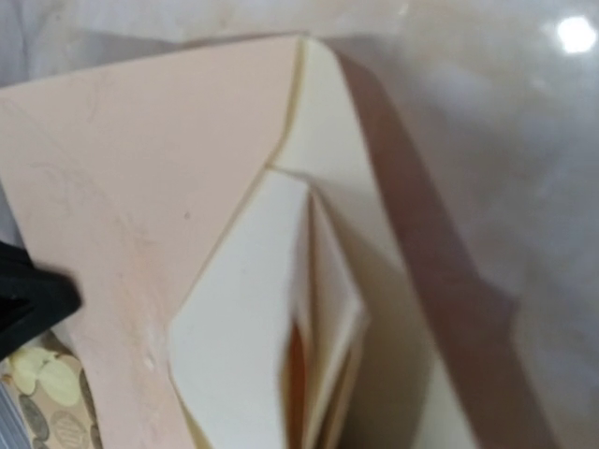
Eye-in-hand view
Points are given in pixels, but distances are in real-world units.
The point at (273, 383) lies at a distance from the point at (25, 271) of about 10.4 cm.
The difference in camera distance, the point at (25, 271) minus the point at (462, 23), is 8.6 cm.
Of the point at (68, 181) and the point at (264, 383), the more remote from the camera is the point at (68, 181).
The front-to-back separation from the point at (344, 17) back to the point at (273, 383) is 2.2 cm.
